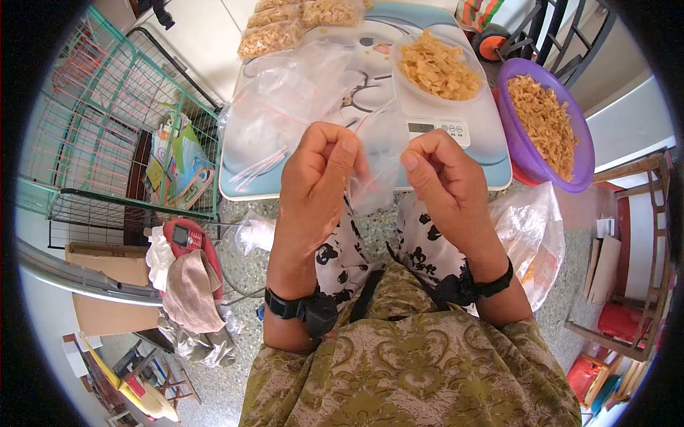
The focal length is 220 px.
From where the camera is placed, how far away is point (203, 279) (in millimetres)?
416

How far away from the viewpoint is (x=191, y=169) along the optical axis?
85.1 cm

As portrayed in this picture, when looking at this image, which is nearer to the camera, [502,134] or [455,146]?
[455,146]

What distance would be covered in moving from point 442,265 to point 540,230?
0.27 metres

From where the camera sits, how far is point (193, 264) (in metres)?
0.41

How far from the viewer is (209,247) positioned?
18.48 inches

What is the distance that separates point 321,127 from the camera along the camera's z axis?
19.1 cm

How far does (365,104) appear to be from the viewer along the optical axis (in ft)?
1.52

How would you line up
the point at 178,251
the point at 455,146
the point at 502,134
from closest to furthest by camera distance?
the point at 455,146
the point at 502,134
the point at 178,251

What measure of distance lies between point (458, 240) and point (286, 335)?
0.773 feet

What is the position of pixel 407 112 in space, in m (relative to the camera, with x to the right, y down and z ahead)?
(0.100, -0.176, 0.346)

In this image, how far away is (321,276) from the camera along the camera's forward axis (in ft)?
1.35

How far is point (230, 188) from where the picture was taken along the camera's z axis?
14.85 inches

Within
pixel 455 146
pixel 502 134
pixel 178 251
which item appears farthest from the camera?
pixel 178 251

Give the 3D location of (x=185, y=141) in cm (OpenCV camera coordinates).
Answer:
(-84.8, -37.3, 84.9)

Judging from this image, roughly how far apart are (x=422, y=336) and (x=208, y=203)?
1060 mm

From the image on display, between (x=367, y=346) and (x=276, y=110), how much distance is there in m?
0.40

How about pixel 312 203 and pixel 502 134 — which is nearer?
pixel 312 203

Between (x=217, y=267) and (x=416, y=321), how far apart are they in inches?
18.23

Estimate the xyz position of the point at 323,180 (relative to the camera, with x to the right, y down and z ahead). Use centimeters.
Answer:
(-2.3, -2.8, 18.2)

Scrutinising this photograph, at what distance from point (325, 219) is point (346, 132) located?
0.08 m

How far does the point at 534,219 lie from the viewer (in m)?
0.37
